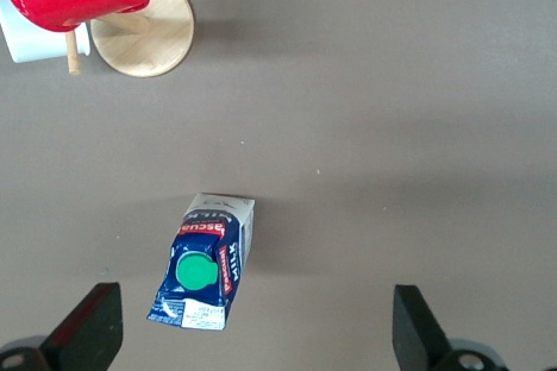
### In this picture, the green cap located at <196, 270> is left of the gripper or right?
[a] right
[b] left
b

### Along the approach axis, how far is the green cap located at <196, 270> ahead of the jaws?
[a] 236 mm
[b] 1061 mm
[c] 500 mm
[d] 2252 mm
a

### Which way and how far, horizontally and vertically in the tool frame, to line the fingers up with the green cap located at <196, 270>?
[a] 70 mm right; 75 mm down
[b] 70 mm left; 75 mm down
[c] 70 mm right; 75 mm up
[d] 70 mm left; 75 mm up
b

